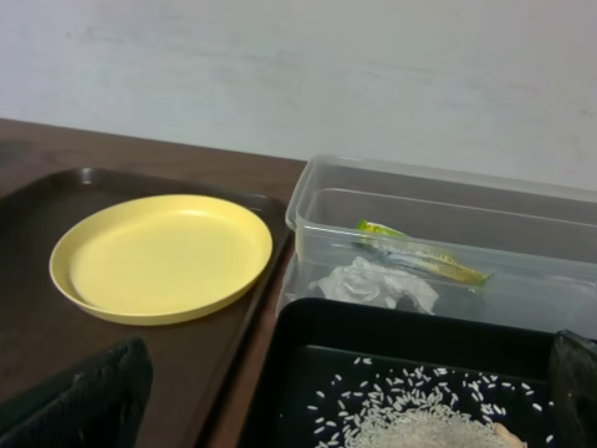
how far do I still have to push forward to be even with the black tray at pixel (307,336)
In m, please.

0.172 m

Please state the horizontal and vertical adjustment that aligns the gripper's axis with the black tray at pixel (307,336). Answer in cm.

Left 2.6 cm, down 13.6 cm

